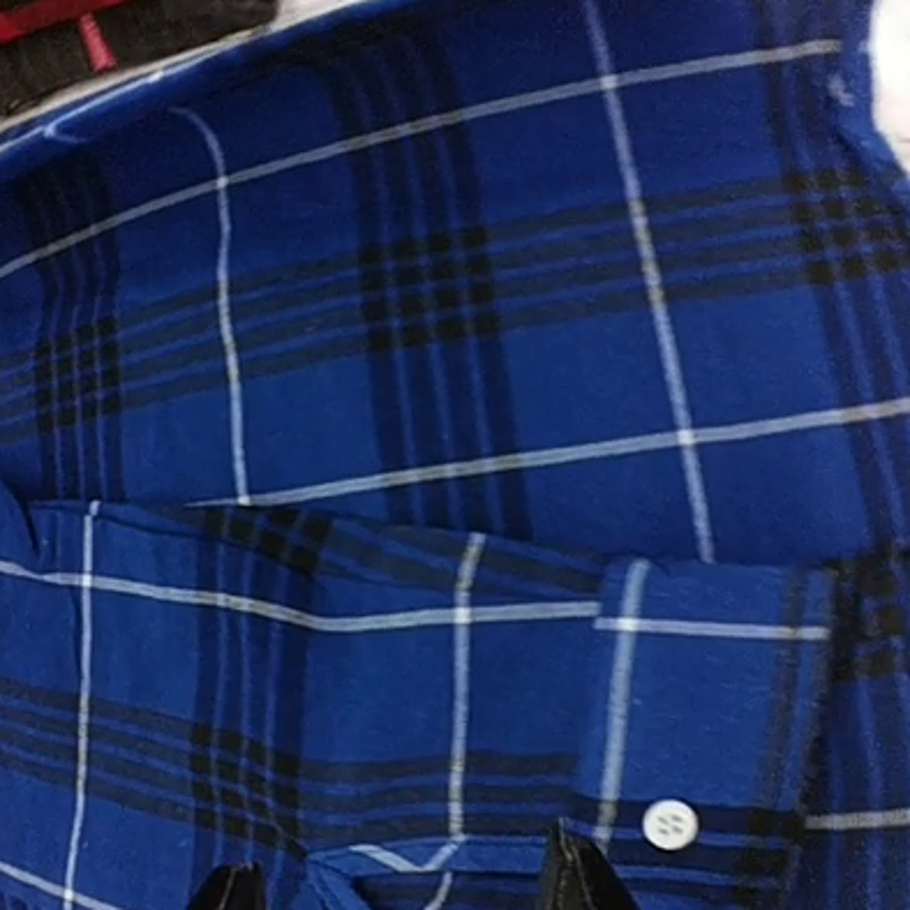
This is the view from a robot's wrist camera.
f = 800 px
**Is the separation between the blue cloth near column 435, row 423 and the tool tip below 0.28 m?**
yes

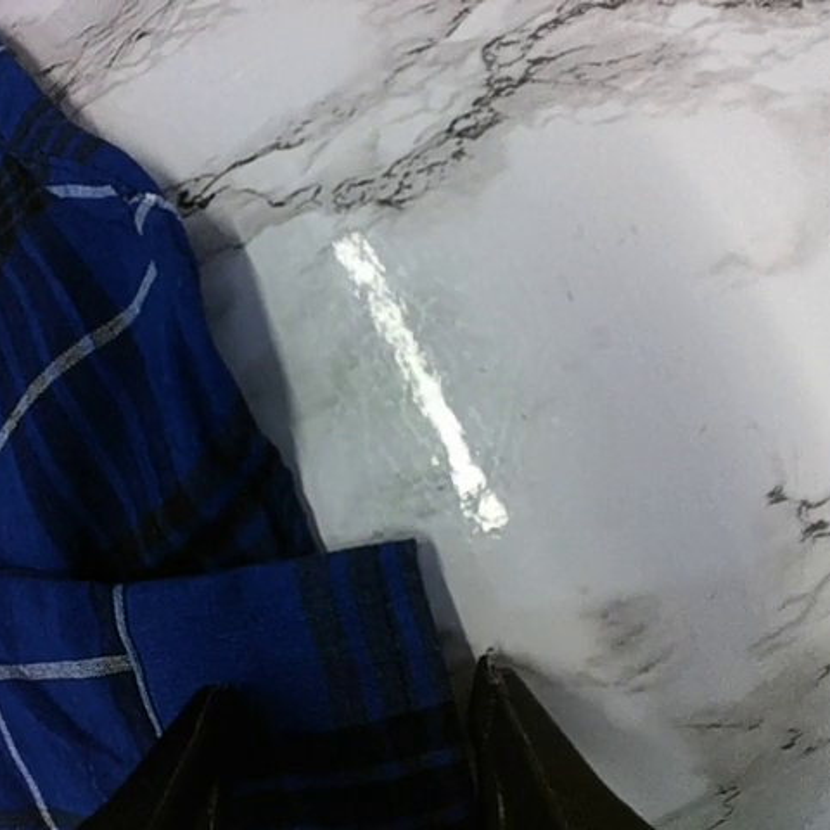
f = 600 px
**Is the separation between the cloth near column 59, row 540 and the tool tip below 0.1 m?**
yes

